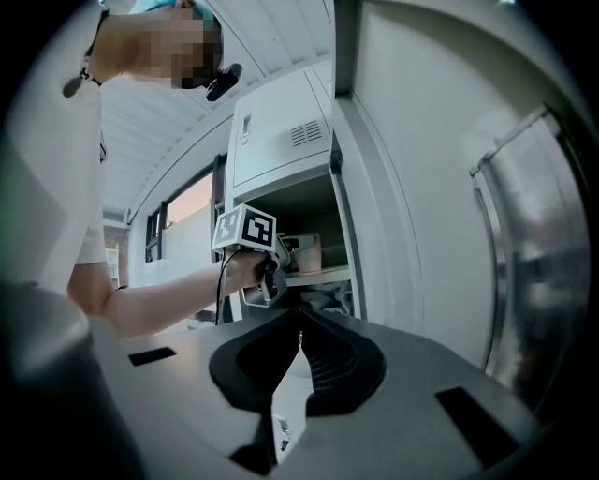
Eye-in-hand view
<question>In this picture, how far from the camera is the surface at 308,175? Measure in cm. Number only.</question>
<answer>28.3</answer>
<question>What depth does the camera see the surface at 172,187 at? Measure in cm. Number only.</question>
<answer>174.8</answer>
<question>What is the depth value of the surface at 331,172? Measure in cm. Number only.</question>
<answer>24.4</answer>
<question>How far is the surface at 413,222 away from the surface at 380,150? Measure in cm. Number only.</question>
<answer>6.5</answer>
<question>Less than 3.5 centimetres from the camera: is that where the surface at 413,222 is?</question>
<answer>No.</answer>
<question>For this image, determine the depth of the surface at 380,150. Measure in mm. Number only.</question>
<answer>96</answer>
